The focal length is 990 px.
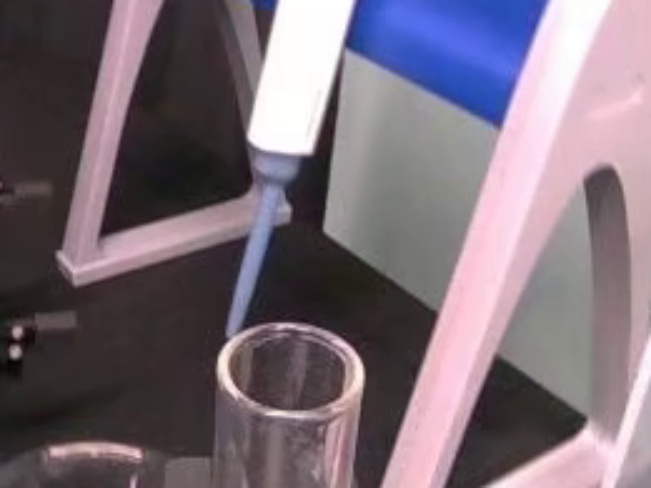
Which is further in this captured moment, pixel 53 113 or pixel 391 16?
pixel 53 113

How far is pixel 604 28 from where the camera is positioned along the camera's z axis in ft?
1.072

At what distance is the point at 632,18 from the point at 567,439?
0.274 metres

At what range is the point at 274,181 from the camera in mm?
429

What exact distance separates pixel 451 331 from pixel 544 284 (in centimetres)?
60.1

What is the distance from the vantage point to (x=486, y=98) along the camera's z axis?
0.368m

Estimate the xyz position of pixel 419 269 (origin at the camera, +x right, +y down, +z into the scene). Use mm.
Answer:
(98, 26, 1094)

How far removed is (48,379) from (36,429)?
0.124 feet

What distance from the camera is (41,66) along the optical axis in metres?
0.871

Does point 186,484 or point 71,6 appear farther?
point 71,6

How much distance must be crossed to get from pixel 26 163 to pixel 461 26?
44.9 centimetres

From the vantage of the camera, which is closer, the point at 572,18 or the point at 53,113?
the point at 572,18

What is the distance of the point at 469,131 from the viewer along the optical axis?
0.954 metres

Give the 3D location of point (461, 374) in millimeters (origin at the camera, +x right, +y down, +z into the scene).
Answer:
(49, 47, 379)

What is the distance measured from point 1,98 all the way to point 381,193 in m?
0.445

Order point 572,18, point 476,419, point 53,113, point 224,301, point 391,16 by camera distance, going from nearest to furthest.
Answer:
point 572,18 < point 391,16 < point 476,419 < point 224,301 < point 53,113

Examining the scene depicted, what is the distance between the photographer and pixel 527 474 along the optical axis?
0.494 m

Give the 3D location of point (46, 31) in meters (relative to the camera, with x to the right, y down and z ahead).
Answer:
(-0.259, -0.198, 0.884)

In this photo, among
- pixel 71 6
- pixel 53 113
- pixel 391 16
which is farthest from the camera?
pixel 71 6

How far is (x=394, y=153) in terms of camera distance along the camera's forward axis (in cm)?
105.1

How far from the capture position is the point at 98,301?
593 mm

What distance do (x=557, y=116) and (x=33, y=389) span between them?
32.2 centimetres

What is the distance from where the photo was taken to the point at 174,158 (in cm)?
74.3
